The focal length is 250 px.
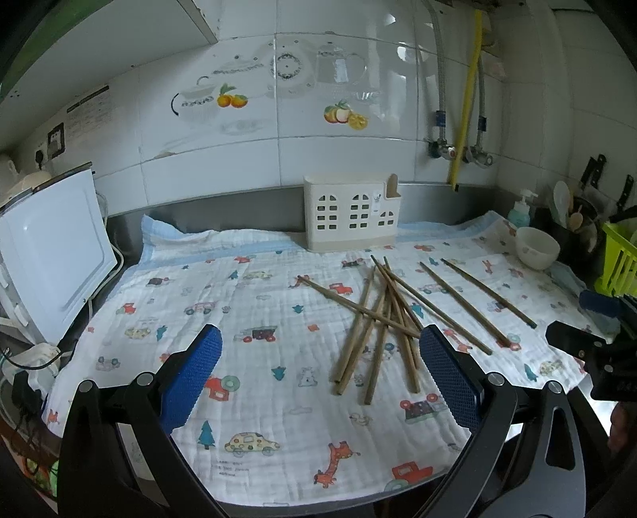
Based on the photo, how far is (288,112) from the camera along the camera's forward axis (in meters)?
0.45

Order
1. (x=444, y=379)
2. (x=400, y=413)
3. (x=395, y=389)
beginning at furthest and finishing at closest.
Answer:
(x=395, y=389) → (x=400, y=413) → (x=444, y=379)

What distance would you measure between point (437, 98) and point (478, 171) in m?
0.25

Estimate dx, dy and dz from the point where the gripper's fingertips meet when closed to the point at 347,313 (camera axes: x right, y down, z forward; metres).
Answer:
(0.037, 0.042, 0.202)

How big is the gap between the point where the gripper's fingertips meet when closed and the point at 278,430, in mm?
147

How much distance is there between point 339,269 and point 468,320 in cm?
23.2

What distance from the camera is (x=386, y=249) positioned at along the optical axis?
0.49 metres

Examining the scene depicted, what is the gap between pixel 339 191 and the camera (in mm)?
425

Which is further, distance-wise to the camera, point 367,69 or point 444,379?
point 367,69

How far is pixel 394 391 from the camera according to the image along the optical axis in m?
0.22

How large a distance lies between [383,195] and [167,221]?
0.48 m

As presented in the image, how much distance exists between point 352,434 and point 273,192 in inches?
18.10

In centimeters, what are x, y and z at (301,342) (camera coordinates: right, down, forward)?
(-2.4, 10.4, 28.9)

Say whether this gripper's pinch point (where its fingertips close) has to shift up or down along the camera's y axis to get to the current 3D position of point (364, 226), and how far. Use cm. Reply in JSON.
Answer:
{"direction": "up", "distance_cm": 9.5}

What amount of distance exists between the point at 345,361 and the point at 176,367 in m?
0.22

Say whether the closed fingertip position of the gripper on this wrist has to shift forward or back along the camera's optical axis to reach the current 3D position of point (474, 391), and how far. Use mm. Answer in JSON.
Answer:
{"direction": "back", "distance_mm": 71}

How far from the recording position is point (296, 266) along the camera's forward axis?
0.44 meters

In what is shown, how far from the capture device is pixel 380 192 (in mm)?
439

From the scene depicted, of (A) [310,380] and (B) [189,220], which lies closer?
(A) [310,380]

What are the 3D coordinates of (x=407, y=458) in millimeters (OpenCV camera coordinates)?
(78, 179, 155)

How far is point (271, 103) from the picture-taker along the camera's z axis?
0.43 metres

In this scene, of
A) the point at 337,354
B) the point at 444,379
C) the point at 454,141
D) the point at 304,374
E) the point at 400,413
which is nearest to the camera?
the point at 444,379

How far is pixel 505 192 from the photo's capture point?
0.57 meters

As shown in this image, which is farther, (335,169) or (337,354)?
(335,169)

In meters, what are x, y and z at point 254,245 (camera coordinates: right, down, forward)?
(-0.138, -0.026, 0.500)

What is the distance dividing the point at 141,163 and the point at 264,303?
1.437 ft

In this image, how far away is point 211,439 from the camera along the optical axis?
0.17 m
